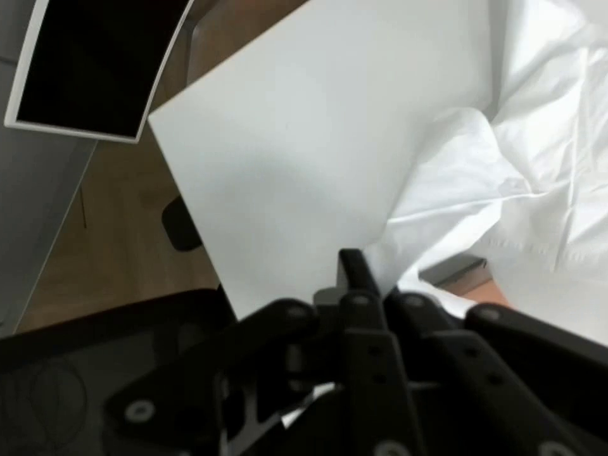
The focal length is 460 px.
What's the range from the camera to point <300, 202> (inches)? 21.9 inches
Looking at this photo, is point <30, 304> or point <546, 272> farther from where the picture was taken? point <30, 304>
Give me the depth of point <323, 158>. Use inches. 21.4 inches
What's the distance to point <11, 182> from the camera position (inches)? 51.6 inches
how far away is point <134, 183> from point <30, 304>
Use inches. 26.2 inches
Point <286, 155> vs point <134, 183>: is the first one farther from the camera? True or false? false
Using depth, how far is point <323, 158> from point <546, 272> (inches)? 10.3 inches
